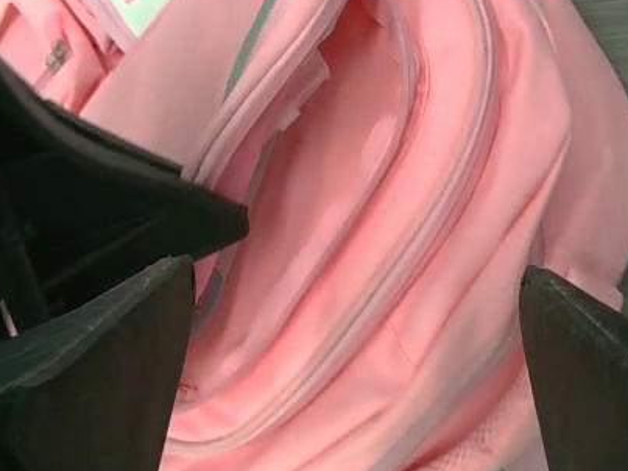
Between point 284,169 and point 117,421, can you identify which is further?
point 284,169

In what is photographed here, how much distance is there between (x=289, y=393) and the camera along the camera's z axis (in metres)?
0.275

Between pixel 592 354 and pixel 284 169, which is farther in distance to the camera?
pixel 284 169

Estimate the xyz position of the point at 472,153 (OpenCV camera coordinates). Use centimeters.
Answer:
(5.7, -2.9, 23.8)

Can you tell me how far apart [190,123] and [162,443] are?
0.166 m

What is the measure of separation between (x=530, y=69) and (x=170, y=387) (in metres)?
0.175

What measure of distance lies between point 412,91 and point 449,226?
52mm

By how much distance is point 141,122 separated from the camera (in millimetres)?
297

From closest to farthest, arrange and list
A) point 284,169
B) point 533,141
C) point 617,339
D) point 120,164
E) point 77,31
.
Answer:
point 617,339 < point 120,164 < point 533,141 < point 284,169 < point 77,31

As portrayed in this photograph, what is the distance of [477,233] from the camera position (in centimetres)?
24.6

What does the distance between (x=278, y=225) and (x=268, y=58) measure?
6.9 cm

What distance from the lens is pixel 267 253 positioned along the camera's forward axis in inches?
10.75

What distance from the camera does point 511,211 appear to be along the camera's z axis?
244mm

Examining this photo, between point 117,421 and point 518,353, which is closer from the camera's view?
point 117,421

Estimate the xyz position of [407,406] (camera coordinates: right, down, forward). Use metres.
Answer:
(0.035, 0.064, 0.254)

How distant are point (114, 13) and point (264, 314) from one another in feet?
0.654

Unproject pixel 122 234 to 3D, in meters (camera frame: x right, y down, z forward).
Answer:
(-0.060, -0.001, 0.219)

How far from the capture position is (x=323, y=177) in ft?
0.860

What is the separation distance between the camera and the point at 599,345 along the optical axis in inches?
3.85

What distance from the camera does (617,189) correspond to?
10.86 inches

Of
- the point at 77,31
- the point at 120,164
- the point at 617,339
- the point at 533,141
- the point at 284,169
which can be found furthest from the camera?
the point at 77,31

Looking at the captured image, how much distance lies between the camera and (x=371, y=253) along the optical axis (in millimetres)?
256
